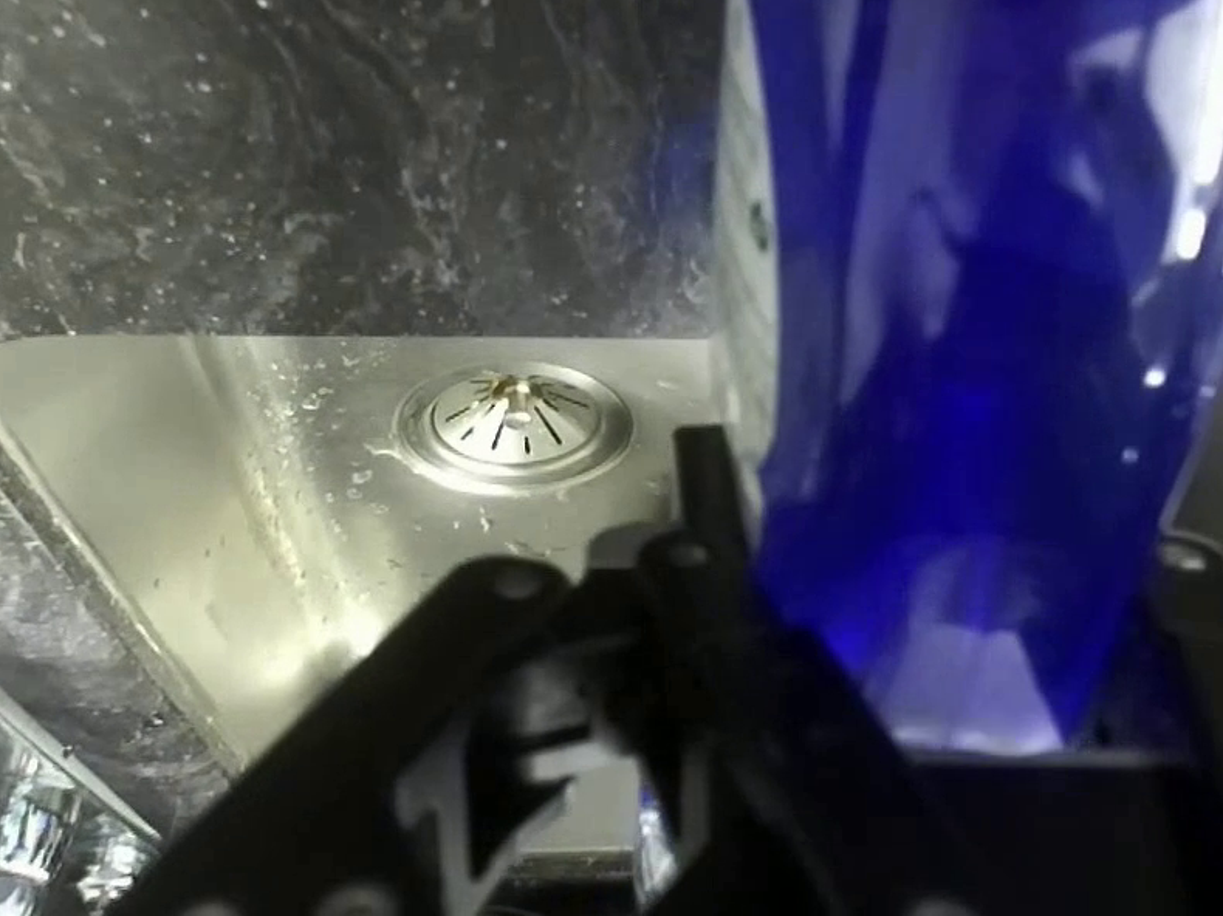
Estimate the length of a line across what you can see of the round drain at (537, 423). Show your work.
Physical size ≈ 11.3 cm
Endpoints: (402, 439), (627, 413)
Size in pixels = √((627 − 402)² + (439 − 413)²) = 226 px
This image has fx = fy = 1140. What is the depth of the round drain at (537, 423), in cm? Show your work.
Distance from the camera = focal length × physical size ÷ size in pixels = 1140 × 11.3 ÷ 226 = 57.0 cm
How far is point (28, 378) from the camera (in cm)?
29.5
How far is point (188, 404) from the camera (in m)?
0.442
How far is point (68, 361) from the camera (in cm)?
31.5
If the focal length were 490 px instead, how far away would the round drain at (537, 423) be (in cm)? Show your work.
Distance from the camera = focal length × physical size ÷ size in pixels = 490 × 11.3 ÷ 226 = 24.5 cm
